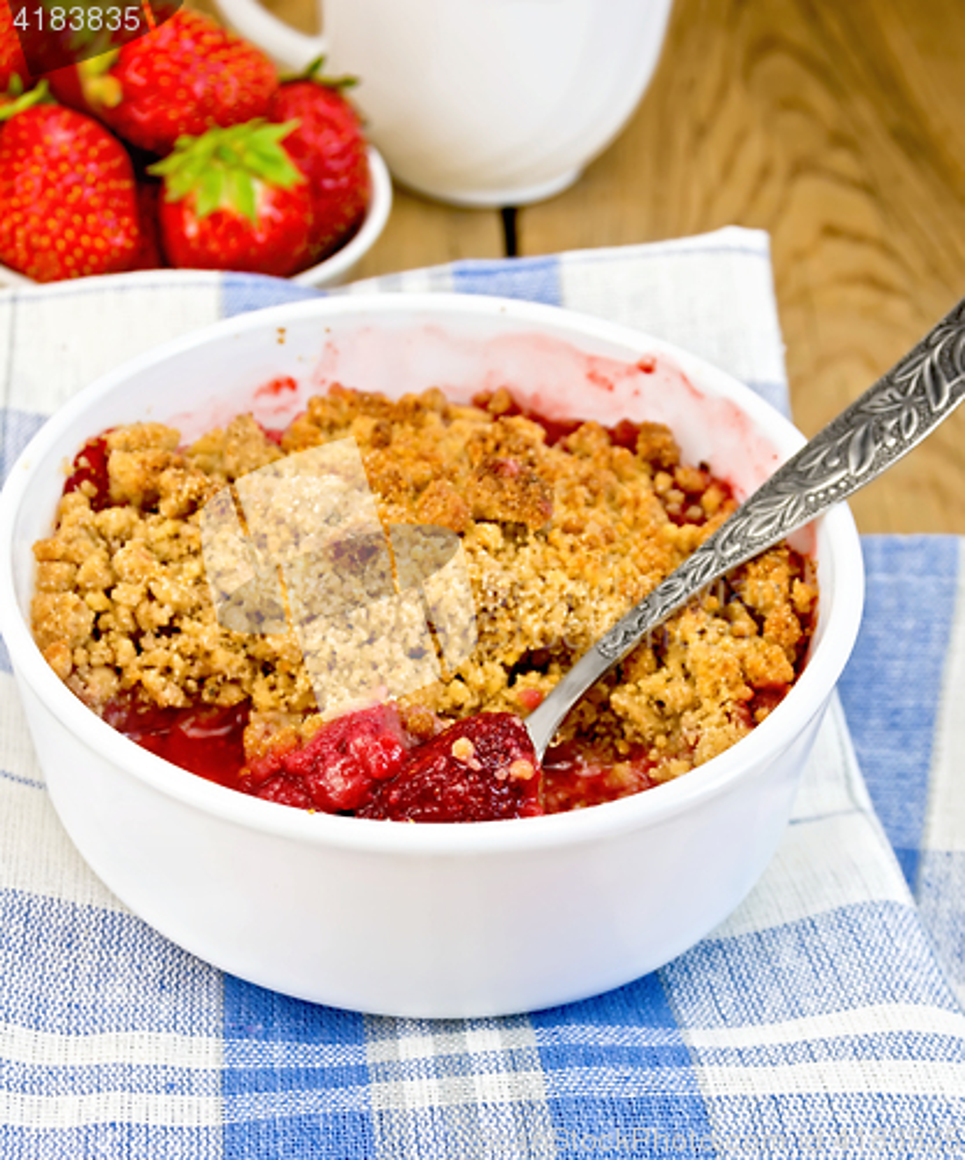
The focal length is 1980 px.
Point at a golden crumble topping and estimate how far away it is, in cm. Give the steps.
Pixel: (513, 555)
Endpoints: (40, 548), (813, 604)
Size in the image = √((813 − 40)² + (604 − 548)²) = 775 px
Physical size ≈ 11.4 cm
Distance from the camera = focal length × physical size ÷ size in the image = 1980 × 11.4 ÷ 775 = 29.1 cm
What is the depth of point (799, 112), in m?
0.46
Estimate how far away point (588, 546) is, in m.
0.29
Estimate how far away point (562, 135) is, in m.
0.40
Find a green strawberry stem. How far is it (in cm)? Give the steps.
Pixel: (228, 168)
Endpoints: (149, 172), (288, 156)
Size in the image = √((288 − 149)² + (172 − 156)²) = 140 px
Physical size ≈ 2.6 cm
Distance from the camera = focal length × physical size ÷ size in the image = 1980 × 2.6 ÷ 140 = 36.8 cm
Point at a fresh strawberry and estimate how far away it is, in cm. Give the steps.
Pixel: (172, 84)
Endpoints: (59, 96), (274, 73)
Size in the image = √((274 − 59)² + (96 − 73)²) = 216 px
Physical size ≈ 4.0 cm
Distance from the camera = focal length × physical size ÷ size in the image = 1980 × 4.0 ÷ 216 = 36.7 cm
